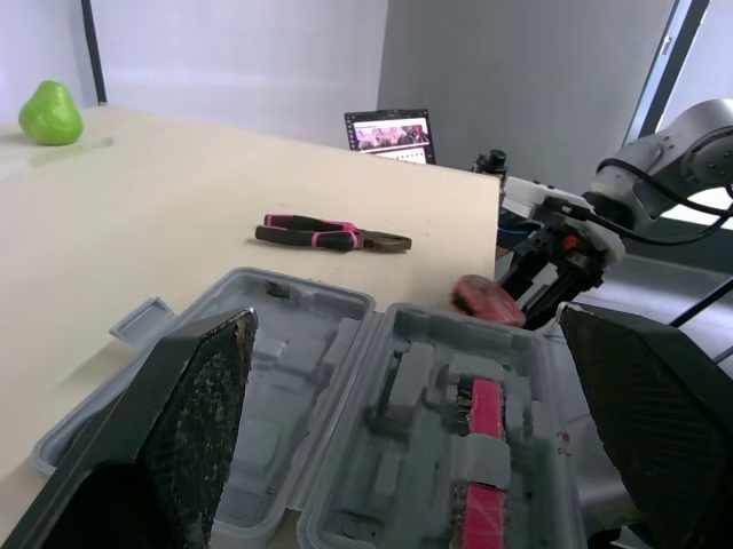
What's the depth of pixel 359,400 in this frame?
~0.242 metres
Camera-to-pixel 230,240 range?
~0.418 metres
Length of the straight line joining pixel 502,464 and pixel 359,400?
~0.078 metres
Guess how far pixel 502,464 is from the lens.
~0.214 metres
